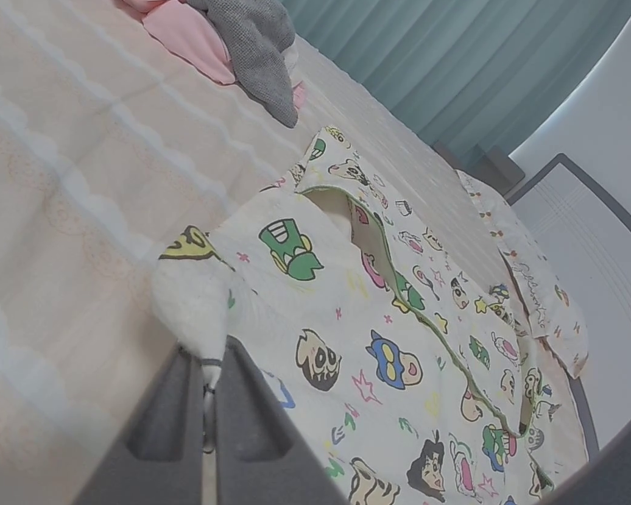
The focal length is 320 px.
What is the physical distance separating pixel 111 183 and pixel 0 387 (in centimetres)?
11.3

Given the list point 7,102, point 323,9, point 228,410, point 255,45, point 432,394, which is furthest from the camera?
point 323,9

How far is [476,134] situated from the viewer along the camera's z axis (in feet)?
5.434

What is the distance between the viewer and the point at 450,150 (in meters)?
1.722

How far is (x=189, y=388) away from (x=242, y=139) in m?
0.242

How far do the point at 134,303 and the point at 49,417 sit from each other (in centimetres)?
5.7

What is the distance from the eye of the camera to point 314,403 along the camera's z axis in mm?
142

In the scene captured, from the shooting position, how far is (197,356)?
0.261 feet

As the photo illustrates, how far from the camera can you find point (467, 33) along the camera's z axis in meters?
1.289

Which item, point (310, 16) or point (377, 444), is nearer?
point (377, 444)

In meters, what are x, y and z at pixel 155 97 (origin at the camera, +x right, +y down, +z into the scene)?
(-0.124, -0.123, 0.209)

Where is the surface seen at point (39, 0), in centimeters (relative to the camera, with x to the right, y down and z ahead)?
(-24.5, -23.1, 15.4)

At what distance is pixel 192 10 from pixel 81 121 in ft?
0.726

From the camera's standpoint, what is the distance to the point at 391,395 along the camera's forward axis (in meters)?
0.212

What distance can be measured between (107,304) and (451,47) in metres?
1.742

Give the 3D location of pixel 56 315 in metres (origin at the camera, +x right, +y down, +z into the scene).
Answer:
(-0.091, 0.029, 0.092)

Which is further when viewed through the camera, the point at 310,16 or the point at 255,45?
the point at 310,16

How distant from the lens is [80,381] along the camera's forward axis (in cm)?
8.9

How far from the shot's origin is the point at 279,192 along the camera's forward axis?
0.761 ft

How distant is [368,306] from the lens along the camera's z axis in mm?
237

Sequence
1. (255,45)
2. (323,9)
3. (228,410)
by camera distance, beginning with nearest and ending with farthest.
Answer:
1. (228,410)
2. (255,45)
3. (323,9)

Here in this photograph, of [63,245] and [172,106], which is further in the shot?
[172,106]

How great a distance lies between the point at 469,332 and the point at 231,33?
0.451 meters
